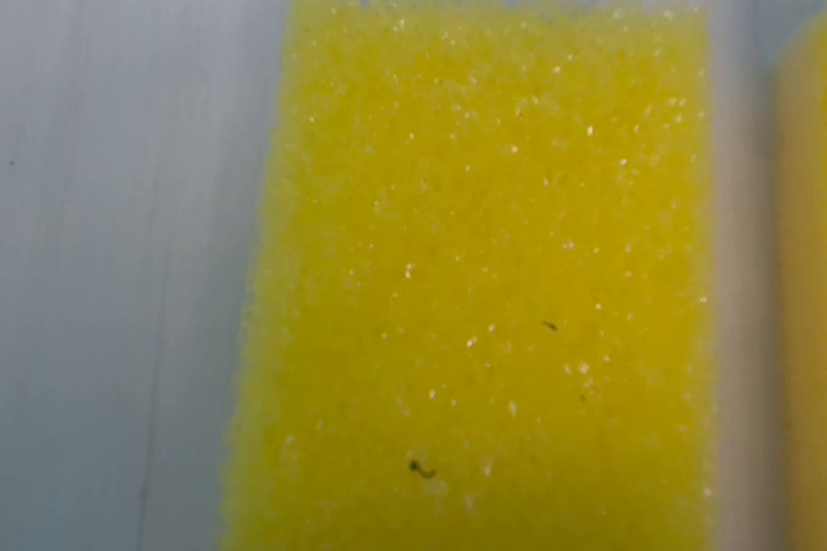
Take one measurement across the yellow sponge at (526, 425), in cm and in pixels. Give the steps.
Real size ≈ 6.7 cm
Edges: (233, 425), (710, 425)
Size in pixels = 710 − 233 = 477 px
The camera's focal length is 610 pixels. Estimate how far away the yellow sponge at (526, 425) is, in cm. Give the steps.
Depth = focal length × real size / size in pixels = 610 × 6.7 / 477 = 8.6 cm
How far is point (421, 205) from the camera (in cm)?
9.3
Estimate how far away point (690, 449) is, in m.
0.09
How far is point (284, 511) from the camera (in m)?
0.08
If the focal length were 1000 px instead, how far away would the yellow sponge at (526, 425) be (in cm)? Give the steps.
Depth = focal length × real size / size in pixels = 1000 × 6.7 / 477 = 14.0 cm
